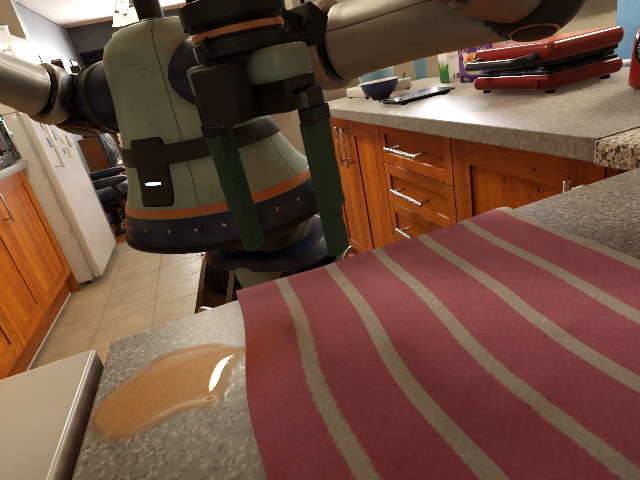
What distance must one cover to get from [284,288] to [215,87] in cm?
19.2

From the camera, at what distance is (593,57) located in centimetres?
105.0

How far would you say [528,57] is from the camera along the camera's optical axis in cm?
100.1

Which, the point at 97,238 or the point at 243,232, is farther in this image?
the point at 97,238

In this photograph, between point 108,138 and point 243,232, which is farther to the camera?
point 108,138

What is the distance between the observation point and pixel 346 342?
0.298 metres

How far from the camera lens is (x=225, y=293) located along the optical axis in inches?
38.62

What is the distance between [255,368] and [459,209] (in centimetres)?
94.2

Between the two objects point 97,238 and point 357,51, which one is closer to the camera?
point 357,51

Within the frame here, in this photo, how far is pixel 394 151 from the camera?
1.291m

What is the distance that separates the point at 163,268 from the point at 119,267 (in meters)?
0.447

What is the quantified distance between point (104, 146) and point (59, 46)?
123.16 inches

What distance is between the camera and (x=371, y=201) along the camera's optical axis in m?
1.762

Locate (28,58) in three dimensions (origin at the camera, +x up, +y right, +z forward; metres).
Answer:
(1.220, -1.960, 2.830)

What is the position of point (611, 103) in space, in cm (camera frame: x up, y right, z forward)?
(26.2, 55.9, 80.7)

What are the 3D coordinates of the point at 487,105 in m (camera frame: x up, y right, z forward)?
(0.338, 0.422, 1.060)

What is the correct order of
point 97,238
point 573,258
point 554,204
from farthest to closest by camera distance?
point 97,238, point 554,204, point 573,258

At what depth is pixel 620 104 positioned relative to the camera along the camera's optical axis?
2.577 ft

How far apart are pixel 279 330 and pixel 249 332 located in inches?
0.98

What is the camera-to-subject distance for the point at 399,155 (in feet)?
4.538

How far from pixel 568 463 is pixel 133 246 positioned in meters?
0.680

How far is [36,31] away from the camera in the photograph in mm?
5779

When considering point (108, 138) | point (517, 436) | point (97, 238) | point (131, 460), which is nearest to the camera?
point (517, 436)
